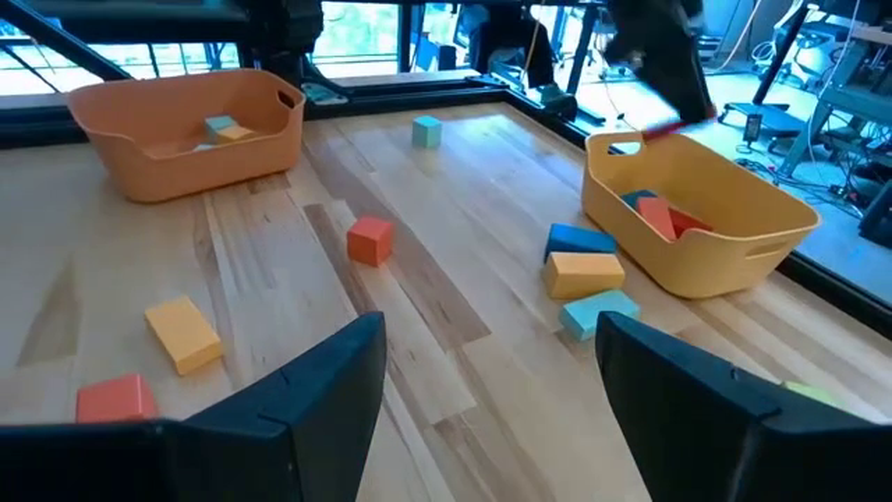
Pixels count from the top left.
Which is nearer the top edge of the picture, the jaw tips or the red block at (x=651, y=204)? The red block at (x=651, y=204)
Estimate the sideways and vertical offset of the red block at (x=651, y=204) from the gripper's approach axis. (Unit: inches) 7.7 inches to the right / 2.5 inches down
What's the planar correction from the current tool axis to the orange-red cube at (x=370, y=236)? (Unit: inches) 3.3 inches to the left / 2.6 inches down
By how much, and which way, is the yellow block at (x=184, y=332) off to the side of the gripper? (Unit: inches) 7.6 inches to the left
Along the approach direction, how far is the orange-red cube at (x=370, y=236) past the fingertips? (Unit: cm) 27.2 centimetres
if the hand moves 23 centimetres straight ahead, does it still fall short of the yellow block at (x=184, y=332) No
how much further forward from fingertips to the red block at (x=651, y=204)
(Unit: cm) 37.1 centimetres
